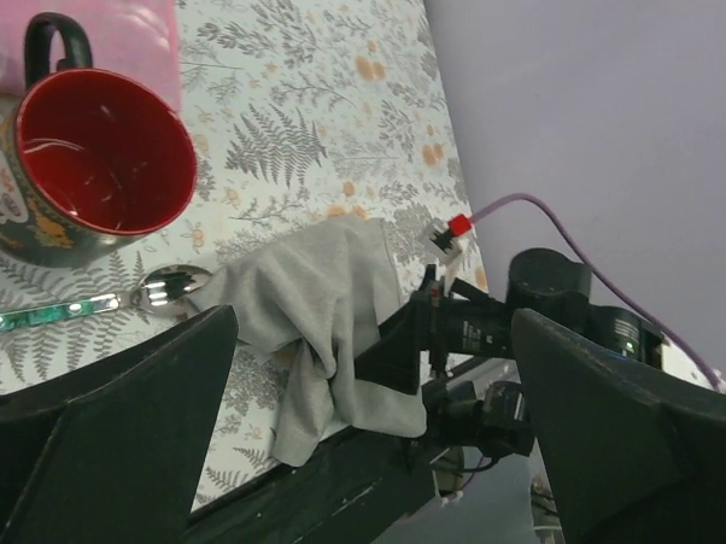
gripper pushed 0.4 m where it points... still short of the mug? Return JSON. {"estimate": false}
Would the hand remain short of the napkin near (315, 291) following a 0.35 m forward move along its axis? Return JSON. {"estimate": false}
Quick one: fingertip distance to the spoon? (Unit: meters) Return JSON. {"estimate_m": 0.295}
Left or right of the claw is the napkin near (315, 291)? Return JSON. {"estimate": "left"}
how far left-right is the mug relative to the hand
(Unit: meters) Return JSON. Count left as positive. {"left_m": 0.216}
